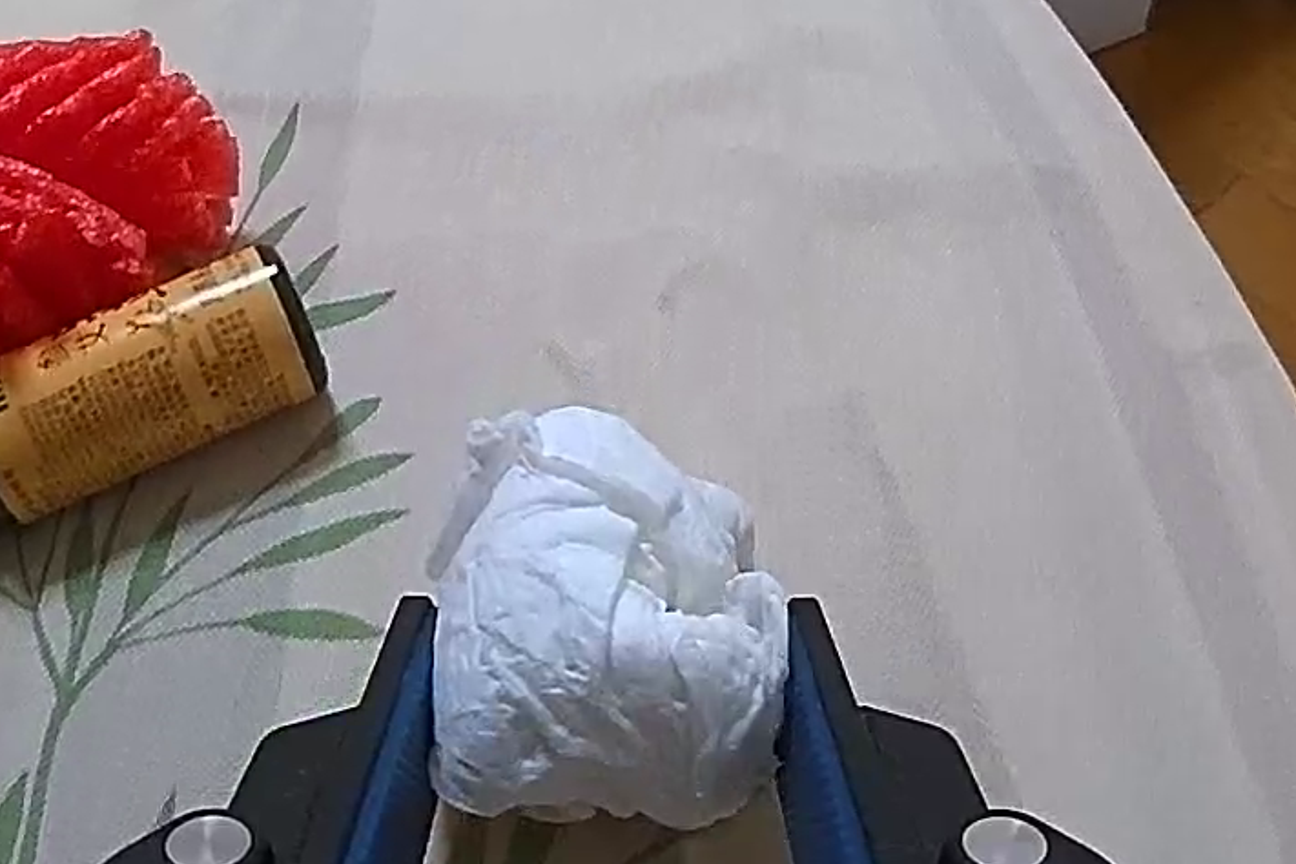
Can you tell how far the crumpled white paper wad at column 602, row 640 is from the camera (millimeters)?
It's roughly 100mm from the lens.
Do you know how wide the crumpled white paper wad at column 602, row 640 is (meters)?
Maybe 0.034m.
